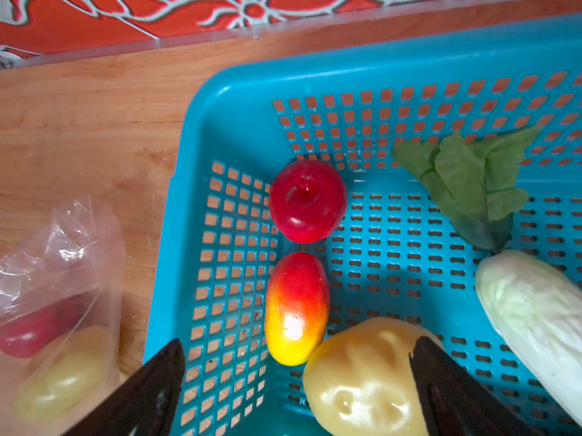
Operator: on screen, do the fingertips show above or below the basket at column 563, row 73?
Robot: In the image, the fingertips are below the basket at column 563, row 73.
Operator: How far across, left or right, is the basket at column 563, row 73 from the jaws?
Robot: It comes to 11.9cm to the right.
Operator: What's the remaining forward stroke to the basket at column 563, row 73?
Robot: 5.9cm more.
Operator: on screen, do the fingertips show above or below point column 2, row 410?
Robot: The fingertips appear above point column 2, row 410 in the shot.
